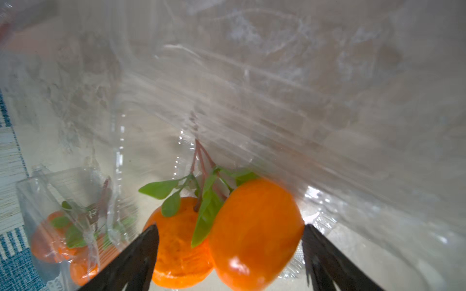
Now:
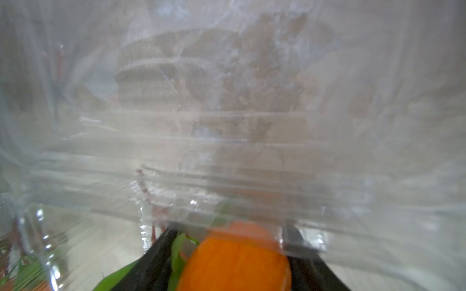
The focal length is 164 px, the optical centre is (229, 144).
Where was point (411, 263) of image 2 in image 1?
out of view
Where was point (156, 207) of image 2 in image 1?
moved
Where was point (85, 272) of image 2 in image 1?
hidden
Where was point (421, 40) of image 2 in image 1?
out of view
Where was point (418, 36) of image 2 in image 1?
out of view
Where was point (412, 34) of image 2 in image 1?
out of view
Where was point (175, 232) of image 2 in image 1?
on the gripper
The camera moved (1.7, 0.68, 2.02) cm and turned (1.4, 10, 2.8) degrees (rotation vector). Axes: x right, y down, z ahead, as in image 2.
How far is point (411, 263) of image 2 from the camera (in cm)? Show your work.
Same point in image 1: out of view, so can't triangulate
Depth by eye ≈ 9.4 cm
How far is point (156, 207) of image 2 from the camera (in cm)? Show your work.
Same point in image 1: it moved, so can't triangulate
Depth by eye ≈ 13.8 cm
